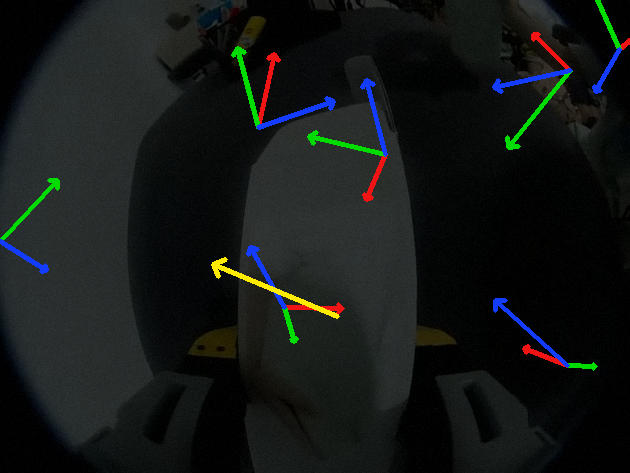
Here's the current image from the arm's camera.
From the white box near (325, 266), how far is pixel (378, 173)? 39 millimetres.
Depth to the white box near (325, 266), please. 71 millimetres.
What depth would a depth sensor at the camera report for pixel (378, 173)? 72 millimetres.
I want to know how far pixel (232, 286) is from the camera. 152 millimetres.
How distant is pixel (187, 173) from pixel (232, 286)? 154 millimetres.
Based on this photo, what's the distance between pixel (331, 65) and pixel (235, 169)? 176 millimetres.
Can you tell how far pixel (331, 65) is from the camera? 193 millimetres.
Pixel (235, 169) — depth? 181 millimetres.
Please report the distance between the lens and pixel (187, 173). 206 millimetres.
